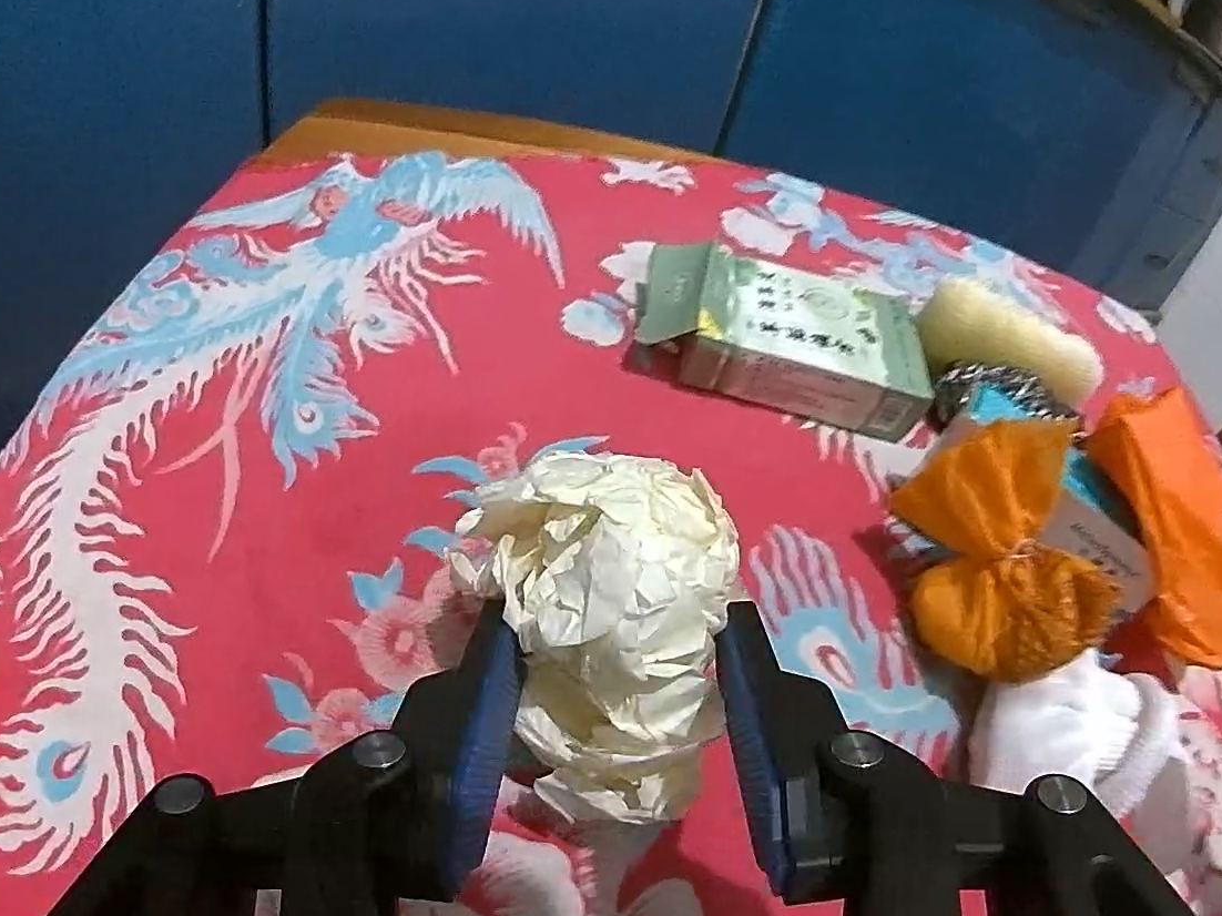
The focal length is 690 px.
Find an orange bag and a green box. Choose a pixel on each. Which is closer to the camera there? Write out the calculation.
Orange bag: at (1019, 606), depth ≈ 15.2 cm
Green box: at (792, 341), depth ≈ 22.3 cm
Comparison: 15.2 < 22.3
Closer to the camera: orange bag
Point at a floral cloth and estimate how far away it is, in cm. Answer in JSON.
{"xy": [200, 571], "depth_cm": 15.4}
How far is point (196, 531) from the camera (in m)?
0.161
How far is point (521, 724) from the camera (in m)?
0.114
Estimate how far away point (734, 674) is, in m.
0.101
